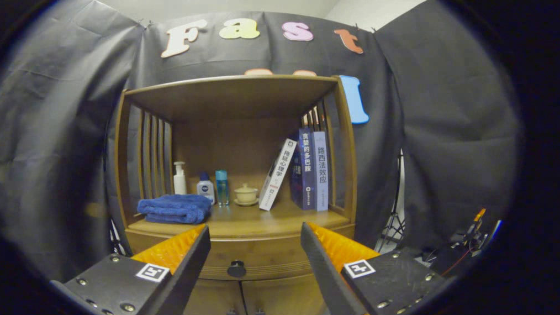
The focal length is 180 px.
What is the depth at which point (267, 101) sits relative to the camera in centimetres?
52.3

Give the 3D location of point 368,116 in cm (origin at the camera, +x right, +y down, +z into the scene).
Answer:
(48.5, -24.7, 87.4)

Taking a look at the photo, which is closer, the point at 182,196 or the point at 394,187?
the point at 182,196

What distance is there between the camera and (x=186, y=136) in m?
0.64

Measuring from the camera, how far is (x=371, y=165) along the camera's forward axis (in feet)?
2.81

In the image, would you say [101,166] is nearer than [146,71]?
Yes

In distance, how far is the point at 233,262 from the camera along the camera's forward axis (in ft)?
0.99

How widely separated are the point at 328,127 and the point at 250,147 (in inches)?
12.71

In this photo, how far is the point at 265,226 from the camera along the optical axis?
0.38 metres

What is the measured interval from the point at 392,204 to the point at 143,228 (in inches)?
48.03

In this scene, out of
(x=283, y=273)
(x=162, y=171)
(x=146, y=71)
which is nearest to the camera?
(x=283, y=273)

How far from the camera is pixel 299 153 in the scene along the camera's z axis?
538 millimetres

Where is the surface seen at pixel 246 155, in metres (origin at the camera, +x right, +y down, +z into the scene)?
(-0.130, -0.009, 0.685)

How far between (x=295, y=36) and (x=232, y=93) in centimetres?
80.5

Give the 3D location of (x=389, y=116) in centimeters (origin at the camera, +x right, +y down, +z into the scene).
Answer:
(65.1, -26.6, 89.5)

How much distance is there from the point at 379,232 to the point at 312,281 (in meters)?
0.85

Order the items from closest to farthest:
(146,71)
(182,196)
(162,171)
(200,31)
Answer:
(182,196) < (162,171) < (146,71) < (200,31)

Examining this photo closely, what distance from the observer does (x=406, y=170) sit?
890 mm

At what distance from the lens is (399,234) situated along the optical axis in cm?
93.3

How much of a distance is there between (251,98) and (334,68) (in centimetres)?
66.6

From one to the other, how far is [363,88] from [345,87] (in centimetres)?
12.6

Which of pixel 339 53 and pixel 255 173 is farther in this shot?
pixel 339 53

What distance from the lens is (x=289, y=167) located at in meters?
0.66
